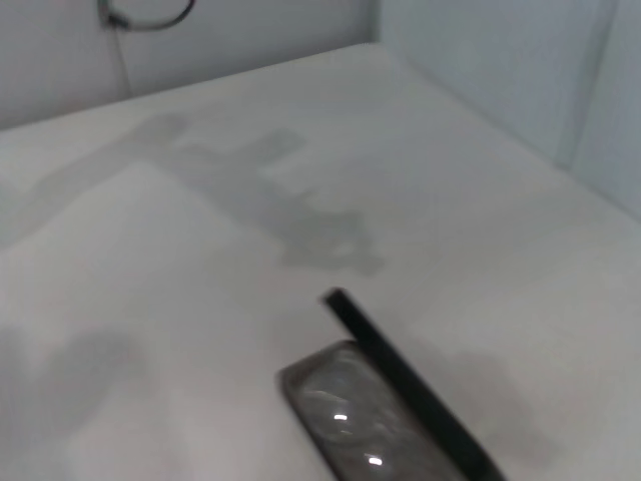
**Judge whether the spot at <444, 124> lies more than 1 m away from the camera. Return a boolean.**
False

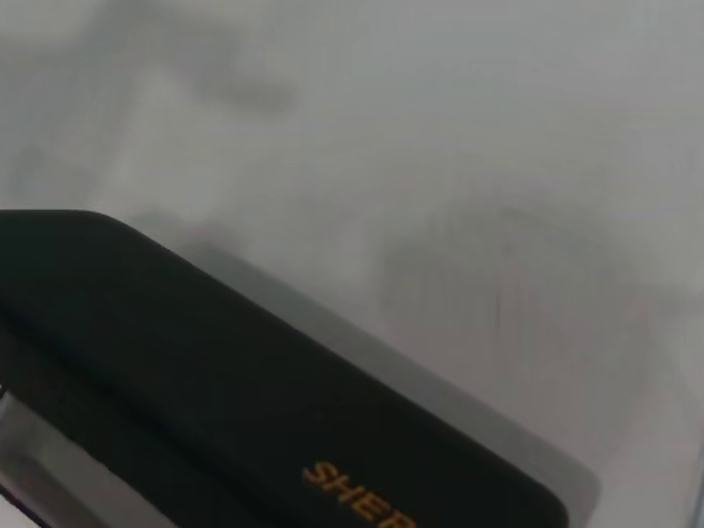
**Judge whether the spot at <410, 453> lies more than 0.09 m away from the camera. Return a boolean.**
True

